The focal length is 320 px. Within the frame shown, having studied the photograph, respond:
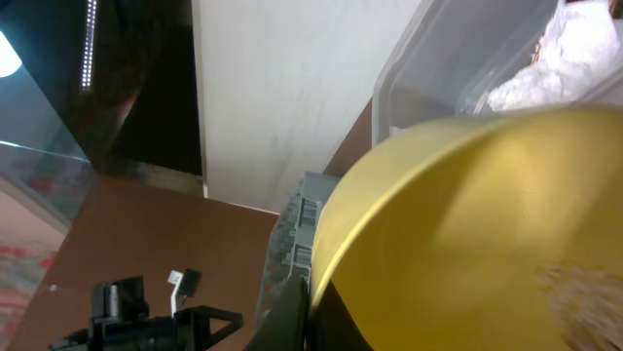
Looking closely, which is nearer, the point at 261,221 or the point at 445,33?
the point at 445,33

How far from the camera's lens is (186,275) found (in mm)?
548

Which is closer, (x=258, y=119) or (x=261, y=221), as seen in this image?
(x=258, y=119)

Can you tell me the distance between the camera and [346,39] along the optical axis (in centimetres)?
57.5

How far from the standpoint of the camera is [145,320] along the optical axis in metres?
0.51

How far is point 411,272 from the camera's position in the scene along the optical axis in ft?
0.47

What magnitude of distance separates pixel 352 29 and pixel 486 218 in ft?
1.65

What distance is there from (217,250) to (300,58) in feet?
2.78

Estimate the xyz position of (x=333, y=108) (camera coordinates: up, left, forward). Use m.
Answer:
(0.153, -0.057, 0.735)

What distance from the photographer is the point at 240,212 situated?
129.4cm

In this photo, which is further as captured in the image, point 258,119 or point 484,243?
point 258,119

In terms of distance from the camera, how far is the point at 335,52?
1.970 feet

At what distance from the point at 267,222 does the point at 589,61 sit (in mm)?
1207

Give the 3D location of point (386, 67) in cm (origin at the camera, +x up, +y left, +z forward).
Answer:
(10.8, -7.9, 31.9)

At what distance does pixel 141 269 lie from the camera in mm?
1113

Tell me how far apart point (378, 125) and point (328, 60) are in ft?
1.19

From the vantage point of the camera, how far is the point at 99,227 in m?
1.13

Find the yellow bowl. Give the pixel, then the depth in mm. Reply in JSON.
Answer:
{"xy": [467, 224], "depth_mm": 138}
